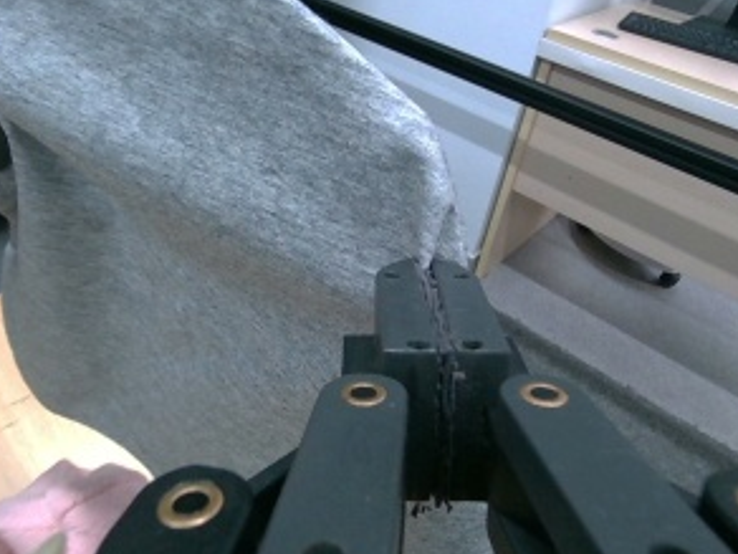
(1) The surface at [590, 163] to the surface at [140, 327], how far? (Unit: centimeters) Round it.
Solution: That's roughly 131 centimeters.
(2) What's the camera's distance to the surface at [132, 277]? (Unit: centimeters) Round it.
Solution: Around 19 centimeters.
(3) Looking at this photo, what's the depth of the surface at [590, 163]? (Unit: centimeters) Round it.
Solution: 131 centimeters, roughly.
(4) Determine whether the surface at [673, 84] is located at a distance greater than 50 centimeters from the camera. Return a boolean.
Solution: True
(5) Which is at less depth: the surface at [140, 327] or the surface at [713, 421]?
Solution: I'd say the surface at [140, 327].
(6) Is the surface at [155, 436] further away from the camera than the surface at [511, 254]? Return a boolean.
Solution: False
